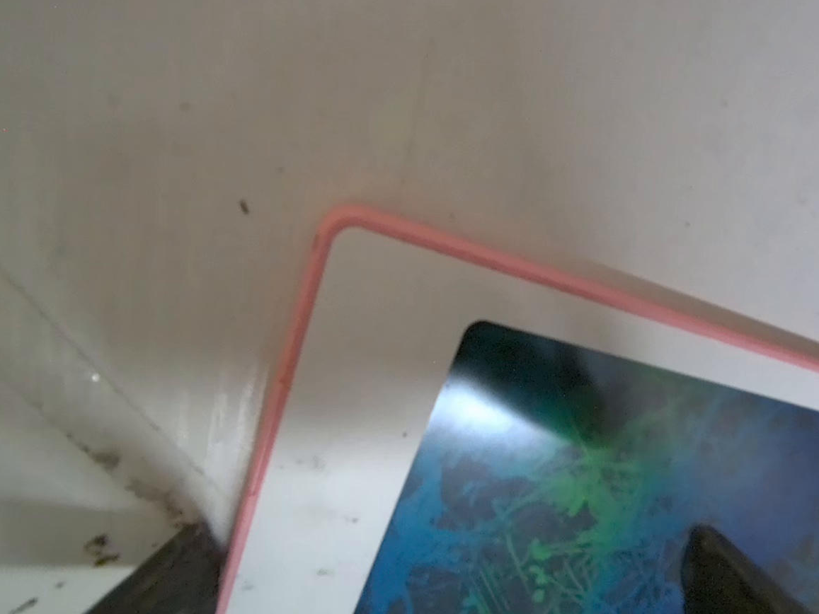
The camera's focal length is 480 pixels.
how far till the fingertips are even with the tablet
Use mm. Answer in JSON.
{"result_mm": 15}

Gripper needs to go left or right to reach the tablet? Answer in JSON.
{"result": "right"}

